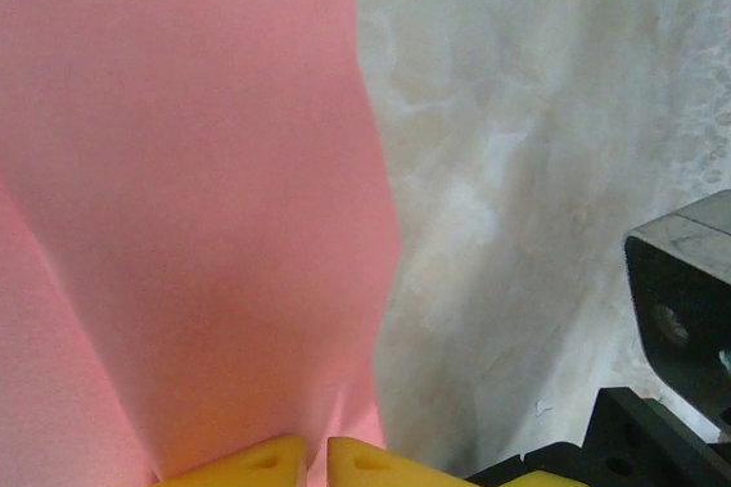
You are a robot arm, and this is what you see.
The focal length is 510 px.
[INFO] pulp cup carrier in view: no
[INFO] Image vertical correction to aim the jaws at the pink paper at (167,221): up
